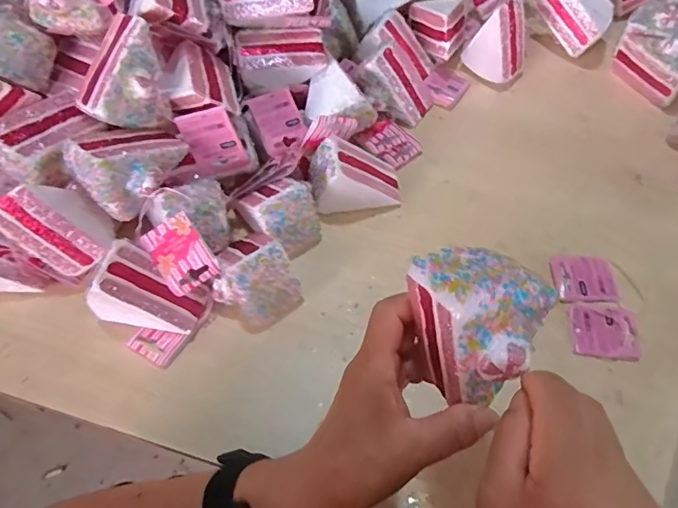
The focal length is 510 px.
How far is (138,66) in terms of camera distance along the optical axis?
41.2 centimetres

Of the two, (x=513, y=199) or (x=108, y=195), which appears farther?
(x=513, y=199)

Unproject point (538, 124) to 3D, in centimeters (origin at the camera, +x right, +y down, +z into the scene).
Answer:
(23.3, -15.2, 57.4)

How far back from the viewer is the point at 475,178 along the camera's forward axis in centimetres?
53.8

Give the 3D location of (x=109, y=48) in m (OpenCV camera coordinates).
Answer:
(-0.182, -0.164, 0.418)

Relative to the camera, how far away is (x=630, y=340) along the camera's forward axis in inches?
17.01

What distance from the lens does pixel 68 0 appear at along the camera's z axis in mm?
414

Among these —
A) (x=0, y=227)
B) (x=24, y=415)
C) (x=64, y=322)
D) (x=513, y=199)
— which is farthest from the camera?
(x=24, y=415)

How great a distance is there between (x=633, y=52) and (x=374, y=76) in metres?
0.320

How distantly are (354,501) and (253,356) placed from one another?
0.197m

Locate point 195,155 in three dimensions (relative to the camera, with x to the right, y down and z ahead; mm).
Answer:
(-127, -88, 462)

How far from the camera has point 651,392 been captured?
1.371 ft

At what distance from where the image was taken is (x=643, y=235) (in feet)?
1.626

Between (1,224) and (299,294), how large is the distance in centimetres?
22.9

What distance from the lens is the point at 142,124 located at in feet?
1.426

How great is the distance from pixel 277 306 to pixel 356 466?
0.202 m

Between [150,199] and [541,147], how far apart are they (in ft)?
1.353

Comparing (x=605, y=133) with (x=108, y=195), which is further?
(x=605, y=133)

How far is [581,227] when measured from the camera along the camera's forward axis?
50.8 cm

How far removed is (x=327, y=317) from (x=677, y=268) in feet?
1.133

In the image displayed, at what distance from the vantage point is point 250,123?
482 millimetres

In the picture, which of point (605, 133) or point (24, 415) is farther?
point (24, 415)

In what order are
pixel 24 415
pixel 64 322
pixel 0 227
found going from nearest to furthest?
1. pixel 0 227
2. pixel 64 322
3. pixel 24 415
